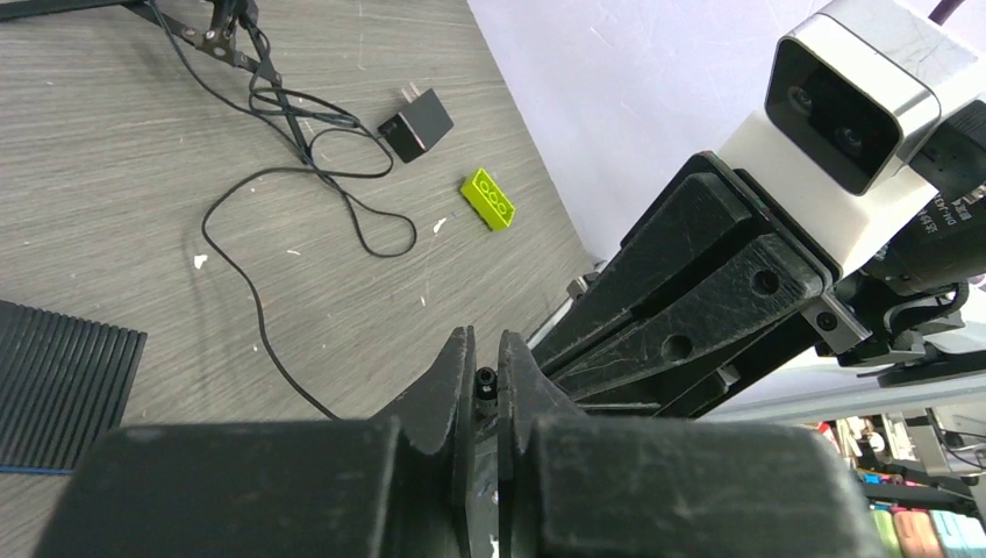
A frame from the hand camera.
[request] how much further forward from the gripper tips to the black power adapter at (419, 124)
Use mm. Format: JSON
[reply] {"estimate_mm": 331}
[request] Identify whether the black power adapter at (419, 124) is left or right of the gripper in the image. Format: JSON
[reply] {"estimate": "left"}
